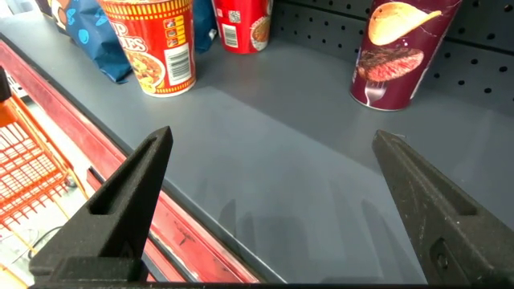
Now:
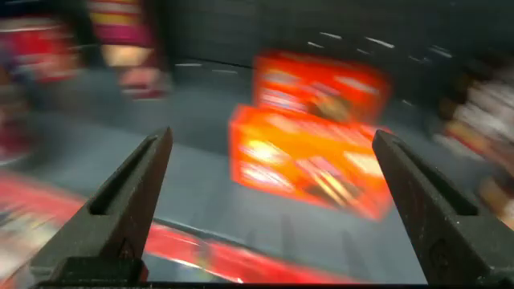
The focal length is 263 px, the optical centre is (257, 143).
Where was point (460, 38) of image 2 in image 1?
out of view
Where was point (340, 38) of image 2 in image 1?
out of view
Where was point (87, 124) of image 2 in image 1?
[303, 128]
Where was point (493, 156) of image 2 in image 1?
out of view
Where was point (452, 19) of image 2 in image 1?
out of view
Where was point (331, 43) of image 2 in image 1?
out of view
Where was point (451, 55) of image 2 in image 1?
out of view
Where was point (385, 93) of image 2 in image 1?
out of view
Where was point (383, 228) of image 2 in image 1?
out of view
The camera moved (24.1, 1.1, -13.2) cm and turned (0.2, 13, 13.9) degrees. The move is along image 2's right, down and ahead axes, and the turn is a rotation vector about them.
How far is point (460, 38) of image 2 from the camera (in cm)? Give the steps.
In image 1: out of view, so can't triangulate
Depth by eye ≈ 32.0 cm
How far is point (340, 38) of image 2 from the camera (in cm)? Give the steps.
In image 1: out of view, so can't triangulate
Depth by eye ≈ 35.7 cm
